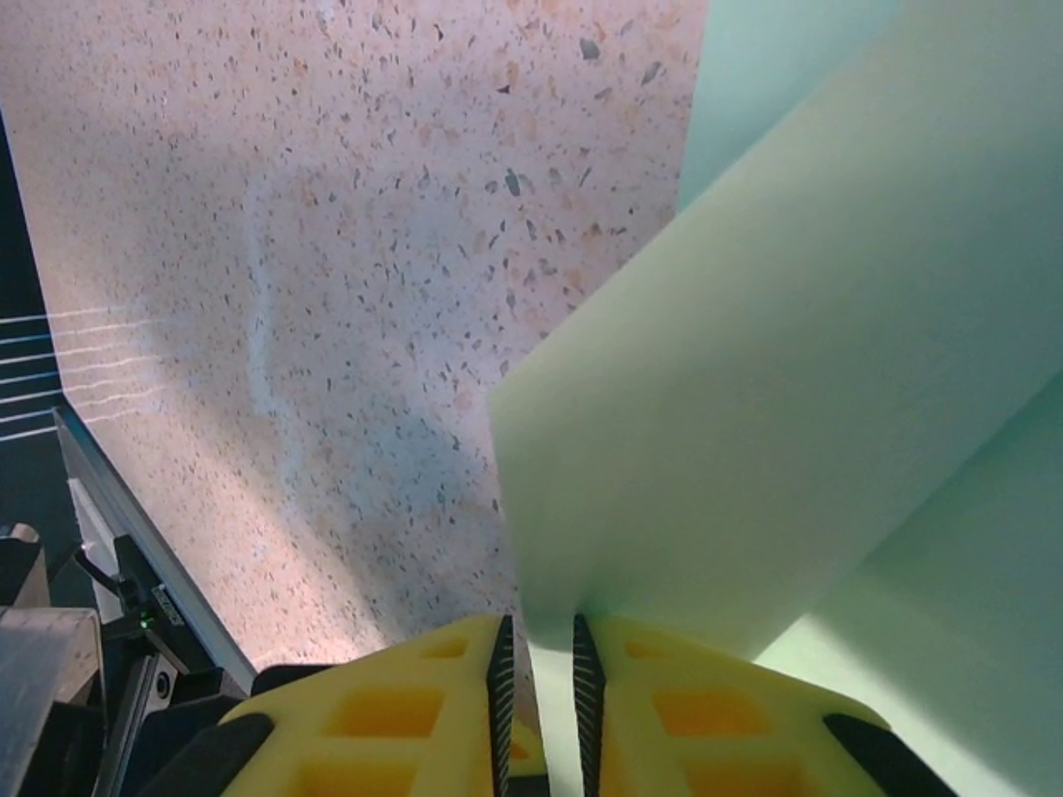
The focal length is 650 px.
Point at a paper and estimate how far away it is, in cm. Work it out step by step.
Location: (794, 364)
Edges: (681, 217), (934, 489)
Span in pixels = √((934 − 681)² + (489 − 217)²) = 371 px
Real span ≈ 4.9 cm
Depth = focal length × real span / span in pixels = 650 × 4.9 / 371 = 8.6 cm
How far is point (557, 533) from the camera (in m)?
0.10
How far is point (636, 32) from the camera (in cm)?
9.5
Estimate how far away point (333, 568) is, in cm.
22.1
